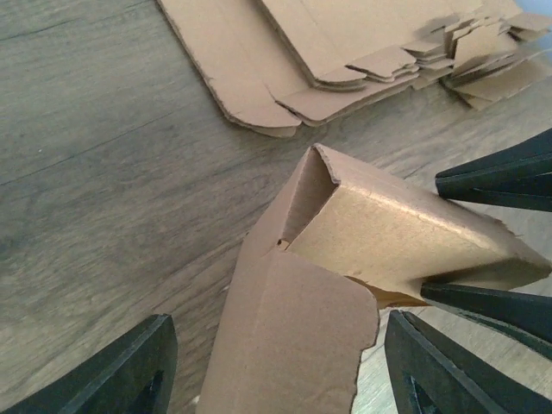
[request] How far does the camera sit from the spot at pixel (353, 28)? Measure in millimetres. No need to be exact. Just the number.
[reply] 415
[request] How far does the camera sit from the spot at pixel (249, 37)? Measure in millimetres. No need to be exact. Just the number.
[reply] 383
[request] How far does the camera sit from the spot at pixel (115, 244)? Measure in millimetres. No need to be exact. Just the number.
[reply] 285
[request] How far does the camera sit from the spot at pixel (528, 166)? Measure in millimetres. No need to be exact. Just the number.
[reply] 121
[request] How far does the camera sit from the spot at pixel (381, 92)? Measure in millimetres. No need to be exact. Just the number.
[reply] 381
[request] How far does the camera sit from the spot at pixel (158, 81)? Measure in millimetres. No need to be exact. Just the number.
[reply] 345
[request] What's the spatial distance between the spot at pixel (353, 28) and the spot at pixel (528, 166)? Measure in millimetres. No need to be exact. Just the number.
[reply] 361
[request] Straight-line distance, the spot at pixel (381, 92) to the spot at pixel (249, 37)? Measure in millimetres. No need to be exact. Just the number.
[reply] 163
